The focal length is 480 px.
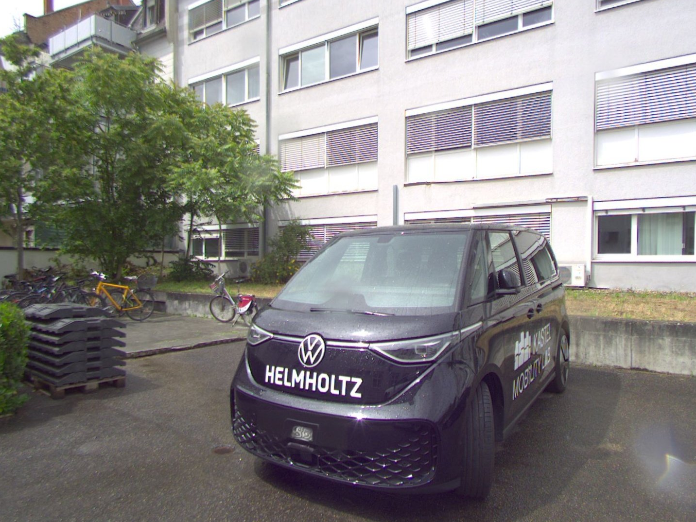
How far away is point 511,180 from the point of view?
42.9 ft

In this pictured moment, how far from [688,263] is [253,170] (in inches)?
439

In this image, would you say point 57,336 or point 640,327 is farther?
point 640,327

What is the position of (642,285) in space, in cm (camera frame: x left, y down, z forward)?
(-689, 54, 1137)

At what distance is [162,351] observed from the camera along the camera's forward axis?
7.98 metres

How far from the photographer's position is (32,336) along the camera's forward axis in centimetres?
585

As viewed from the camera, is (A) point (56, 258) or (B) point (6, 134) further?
(A) point (56, 258)

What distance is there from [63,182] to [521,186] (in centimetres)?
1185

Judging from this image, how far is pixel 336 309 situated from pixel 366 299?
24cm

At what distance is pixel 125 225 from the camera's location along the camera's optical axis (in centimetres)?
1498

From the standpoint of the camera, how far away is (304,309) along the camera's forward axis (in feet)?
12.0

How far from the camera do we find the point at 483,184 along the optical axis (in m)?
13.5

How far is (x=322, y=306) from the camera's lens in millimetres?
3538

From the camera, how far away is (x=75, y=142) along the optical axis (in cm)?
1249

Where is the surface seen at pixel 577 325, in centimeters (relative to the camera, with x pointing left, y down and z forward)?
(-339, 93, 717)

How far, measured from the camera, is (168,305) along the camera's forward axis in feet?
41.4

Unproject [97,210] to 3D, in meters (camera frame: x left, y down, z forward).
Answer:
(7.40, -1.45, 14.17)

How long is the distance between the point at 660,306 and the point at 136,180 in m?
12.9

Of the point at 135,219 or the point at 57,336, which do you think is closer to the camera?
the point at 57,336

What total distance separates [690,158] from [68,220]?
16519 mm

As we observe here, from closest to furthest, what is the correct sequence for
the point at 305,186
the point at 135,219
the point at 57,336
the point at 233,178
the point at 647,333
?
the point at 57,336 → the point at 647,333 → the point at 233,178 → the point at 135,219 → the point at 305,186

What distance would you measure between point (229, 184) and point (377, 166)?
4767 millimetres

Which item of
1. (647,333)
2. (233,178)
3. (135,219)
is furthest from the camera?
(135,219)
